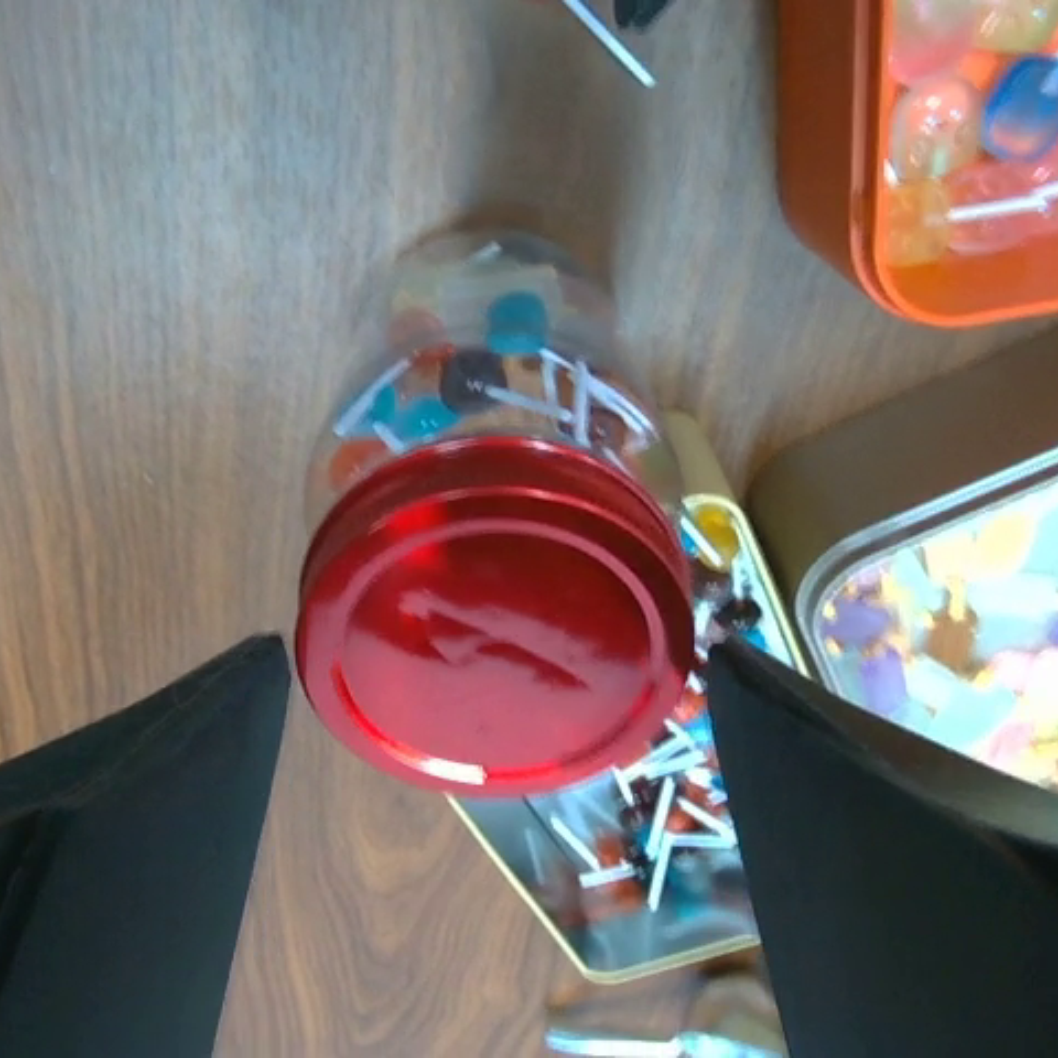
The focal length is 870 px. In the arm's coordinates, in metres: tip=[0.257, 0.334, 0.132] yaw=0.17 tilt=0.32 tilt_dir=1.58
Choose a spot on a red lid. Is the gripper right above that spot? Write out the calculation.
Red lid: at (494, 627)
Where the gripper would land: (492, 646)
Offset right in the image ~ -0.001 m
Offset up in the image ~ 0.013 m
Image right, in the arm's axes = (cos(yaw), sin(yaw)) = (cos(0.17), sin(0.17)) = (0.986, 0.169)
Image up, in the arm's axes = (-sin(yaw), cos(yaw)) = (-0.169, 0.986)
Move = offset right * image right + offset up * image up = -0.001 * (0.986, 0.169) + 0.013 * (-0.169, 0.986) = (-0.003, 0.013) m
Target = tip + move = (0.257, 0.334) + (-0.003, 0.013) = (0.254, 0.347) m
Length of the move = sqrt((-0.003)**2 + 0.013**2) = 0.013 m
Lined up (within 0.02 m)? 0.013 < 0.02, so yes
